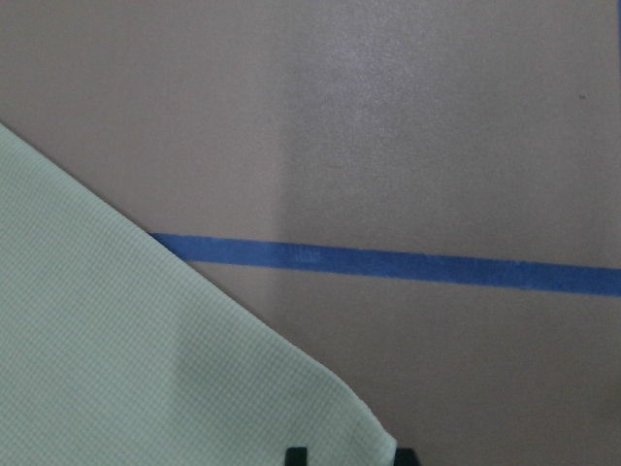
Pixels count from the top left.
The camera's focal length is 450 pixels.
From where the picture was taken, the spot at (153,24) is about 19.7 cm away.
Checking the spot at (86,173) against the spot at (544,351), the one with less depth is the spot at (544,351).
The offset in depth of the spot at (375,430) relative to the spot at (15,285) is -2.7 cm.
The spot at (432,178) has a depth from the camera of 17.2 cm.
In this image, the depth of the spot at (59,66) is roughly 19.7 cm.
